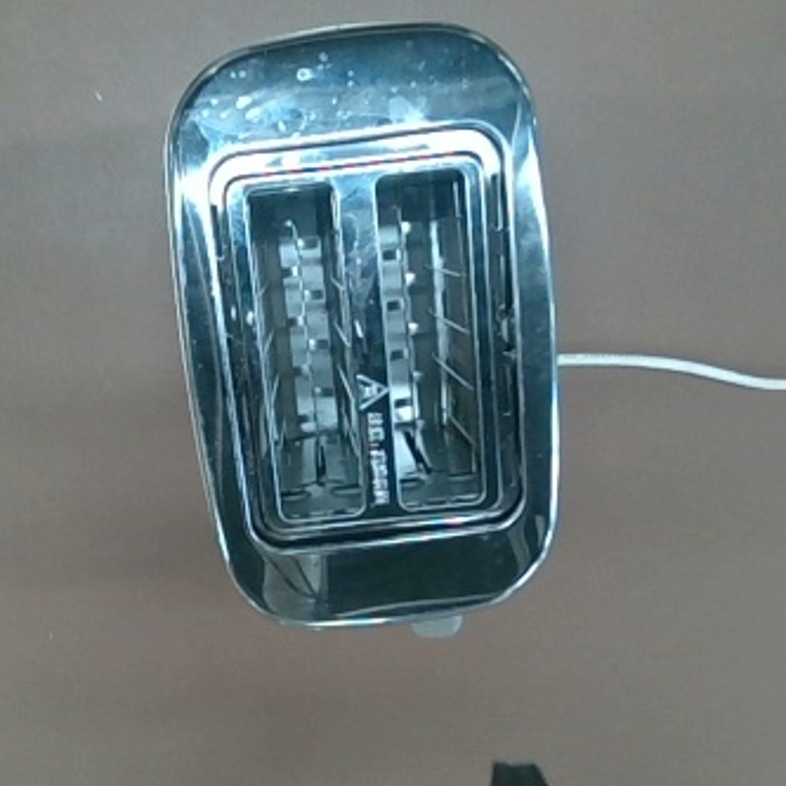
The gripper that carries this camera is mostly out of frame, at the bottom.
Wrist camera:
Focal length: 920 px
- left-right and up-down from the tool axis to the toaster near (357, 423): 4.2 cm to the right; 4.4 cm up
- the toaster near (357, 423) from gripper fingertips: 23.9 cm
